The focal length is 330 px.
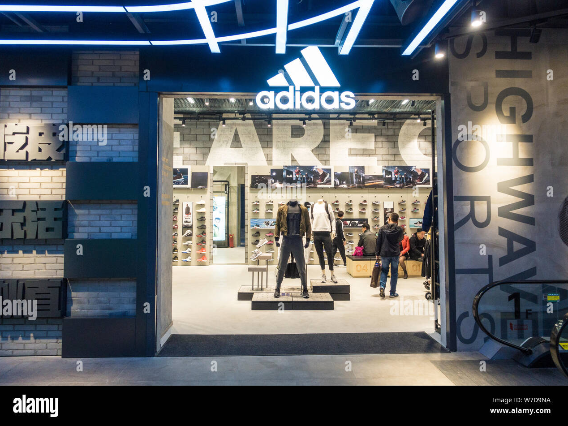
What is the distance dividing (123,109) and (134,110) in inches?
5.0

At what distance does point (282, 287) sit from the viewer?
684 centimetres

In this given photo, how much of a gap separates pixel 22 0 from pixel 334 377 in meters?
4.51

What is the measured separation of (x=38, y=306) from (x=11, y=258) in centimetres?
67

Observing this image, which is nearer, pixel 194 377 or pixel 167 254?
pixel 194 377

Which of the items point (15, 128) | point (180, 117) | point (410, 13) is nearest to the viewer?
point (410, 13)

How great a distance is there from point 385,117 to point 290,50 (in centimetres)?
751

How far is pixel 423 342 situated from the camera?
4165 millimetres

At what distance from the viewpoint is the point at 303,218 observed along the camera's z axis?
237 inches

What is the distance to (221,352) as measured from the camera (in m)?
3.82

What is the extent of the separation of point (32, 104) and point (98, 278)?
2.21m

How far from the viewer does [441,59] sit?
400 cm

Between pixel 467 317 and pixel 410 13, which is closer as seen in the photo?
pixel 410 13

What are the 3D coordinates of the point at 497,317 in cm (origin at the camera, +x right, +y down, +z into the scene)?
(256, 125, 396)

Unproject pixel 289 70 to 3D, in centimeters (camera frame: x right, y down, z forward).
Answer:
(6, -173, 398)

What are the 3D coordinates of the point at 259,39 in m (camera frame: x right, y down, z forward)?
(-0.29, -2.06, 3.89)

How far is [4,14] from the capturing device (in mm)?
3468

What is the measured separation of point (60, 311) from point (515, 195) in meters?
5.49

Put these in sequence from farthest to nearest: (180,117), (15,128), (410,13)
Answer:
(180,117)
(15,128)
(410,13)

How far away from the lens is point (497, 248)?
3971 mm

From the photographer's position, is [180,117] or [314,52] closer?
[314,52]

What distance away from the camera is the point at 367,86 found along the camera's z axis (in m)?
4.00

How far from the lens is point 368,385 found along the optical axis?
3.11 metres
